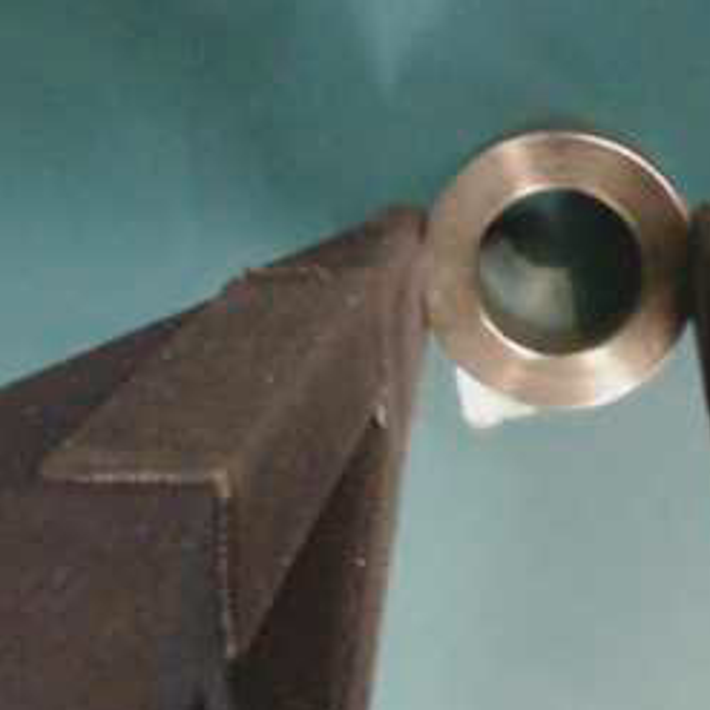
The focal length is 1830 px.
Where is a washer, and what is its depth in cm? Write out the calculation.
Pixel: (559, 380)
Endpoints: (533, 134), (583, 405)
Size in pixels = sqrt((583 - 533)^2 + (405 - 134)^2) = 276 px
Actual size: about 2.5 cm
Depth = focal length * actual size / size in pixels = 1830 * 2.5 / 276 = 16.6 cm
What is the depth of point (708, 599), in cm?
16.2
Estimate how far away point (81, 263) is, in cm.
15.8
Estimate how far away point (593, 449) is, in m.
0.160
